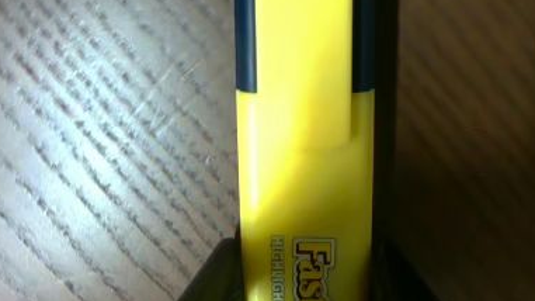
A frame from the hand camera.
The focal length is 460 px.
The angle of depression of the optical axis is 71 degrees.
